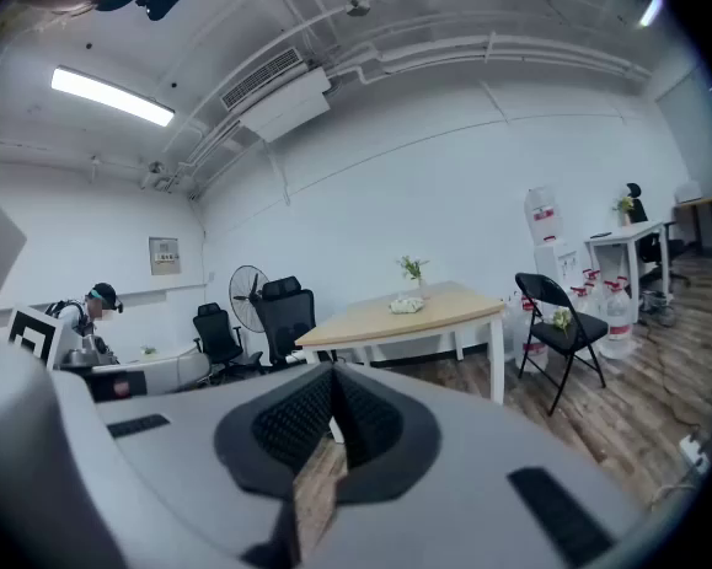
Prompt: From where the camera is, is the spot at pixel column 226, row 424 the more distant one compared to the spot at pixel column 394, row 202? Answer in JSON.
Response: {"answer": false}

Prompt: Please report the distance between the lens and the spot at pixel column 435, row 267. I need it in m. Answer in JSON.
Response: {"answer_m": 1.64}

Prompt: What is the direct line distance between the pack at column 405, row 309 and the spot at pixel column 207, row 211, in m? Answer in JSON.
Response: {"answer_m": 3.46}

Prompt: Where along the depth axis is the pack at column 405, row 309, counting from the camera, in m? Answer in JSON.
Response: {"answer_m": 0.98}

